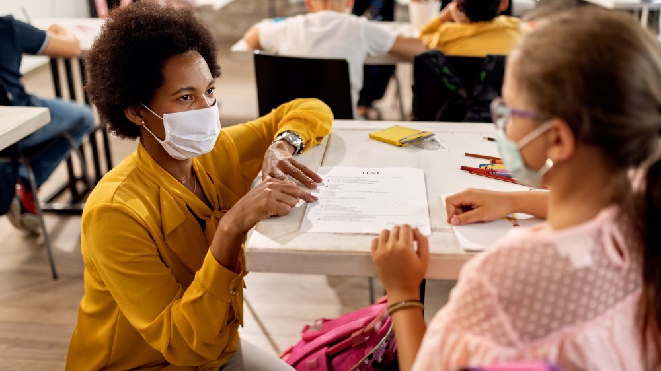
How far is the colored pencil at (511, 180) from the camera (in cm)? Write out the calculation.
Edges: (465, 169), (547, 188)
Actual size parallel to the image plane ≈ 16.4 cm
Apparent size = √((547 − 465)² + (188 − 169)²) = 84 px
Focal length ≈ 630 px
Distance = focal length × actual size ÷ apparent size = 630 × 16.4 ÷ 84 = 123.0 cm
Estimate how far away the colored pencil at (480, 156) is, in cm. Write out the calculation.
Edges: (464, 154), (500, 159)
Actual size parallel to the image plane ≈ 7.8 cm
Apparent size = √((500 − 464)² + (159 − 154)²) = 36 px
Distance = focal length × actual size ÷ apparent size = 630 × 7.8 ÷ 36 = 136.5 cm
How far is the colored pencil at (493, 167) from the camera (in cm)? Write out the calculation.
Edges: (478, 166), (505, 167)
Actual size parallel to the image plane ≈ 5.6 cm
Apparent size = √((505 − 478)² + (167 − 166)²) = 27 px
Distance = focal length × actual size ÷ apparent size = 630 × 5.6 ÷ 27 = 130.7 cm
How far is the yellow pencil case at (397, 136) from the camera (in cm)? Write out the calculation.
Edges: (369, 135), (433, 133)
Actual size parallel to the image plane ≈ 14.9 cm
Apparent size = √((433 − 369)² + (135 − 133)²) = 64 px
Distance = focal length × actual size ÷ apparent size = 630 × 14.9 ÷ 64 = 146.7 cm
